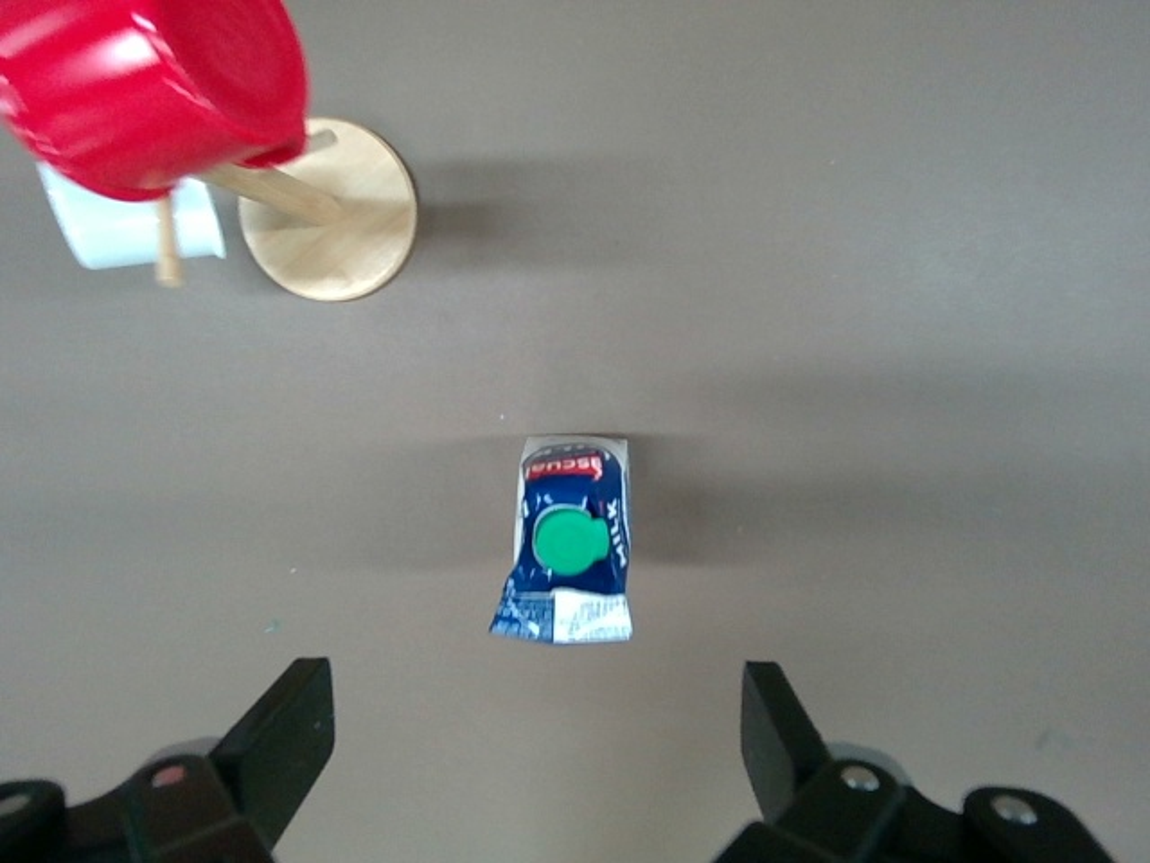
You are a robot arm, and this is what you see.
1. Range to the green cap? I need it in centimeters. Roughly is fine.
~33 cm
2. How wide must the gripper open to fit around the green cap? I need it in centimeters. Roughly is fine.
~4 cm
